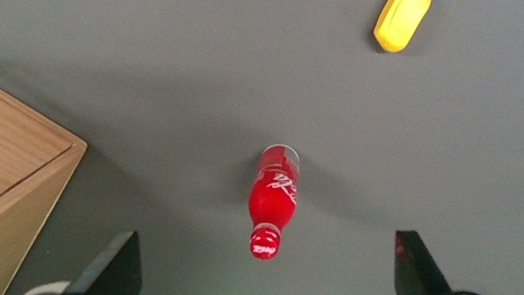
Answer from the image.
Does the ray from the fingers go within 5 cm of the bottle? No
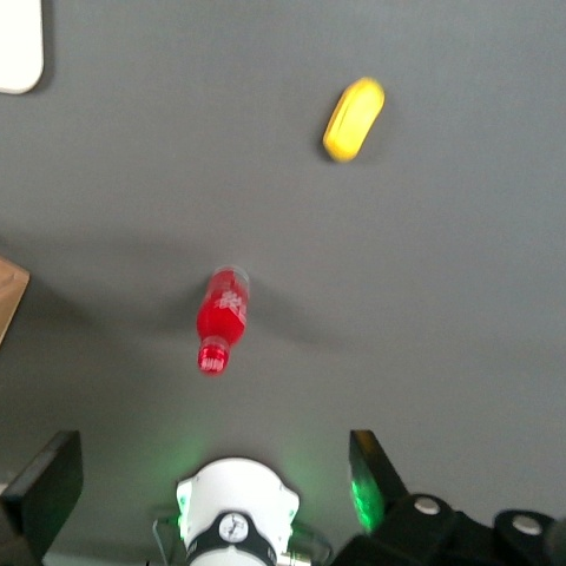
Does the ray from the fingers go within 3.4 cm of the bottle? Yes
